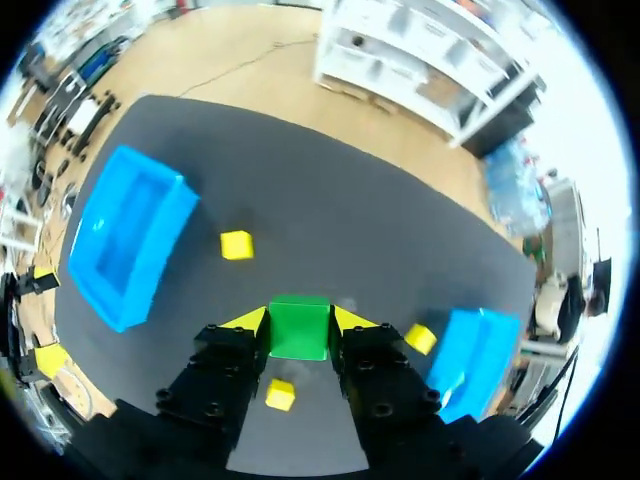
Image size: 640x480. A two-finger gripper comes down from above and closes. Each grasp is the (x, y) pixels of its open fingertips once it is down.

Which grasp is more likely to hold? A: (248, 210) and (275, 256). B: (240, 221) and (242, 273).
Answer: B

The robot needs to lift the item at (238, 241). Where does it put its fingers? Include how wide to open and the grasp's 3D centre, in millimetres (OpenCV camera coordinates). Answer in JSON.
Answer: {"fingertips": [[219, 250], [261, 244]], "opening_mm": 57, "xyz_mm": [-88, 17, 264]}

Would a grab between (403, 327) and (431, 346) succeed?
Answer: Yes

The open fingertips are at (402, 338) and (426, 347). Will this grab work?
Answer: Yes

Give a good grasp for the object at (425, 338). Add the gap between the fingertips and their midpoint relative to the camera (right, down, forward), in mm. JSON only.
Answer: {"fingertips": [[409, 354], [427, 321]], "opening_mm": 57, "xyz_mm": [166, 155, 257]}

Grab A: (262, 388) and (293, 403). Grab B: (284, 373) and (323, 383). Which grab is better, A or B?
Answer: A

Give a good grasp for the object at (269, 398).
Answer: [[261, 386], [299, 397]]

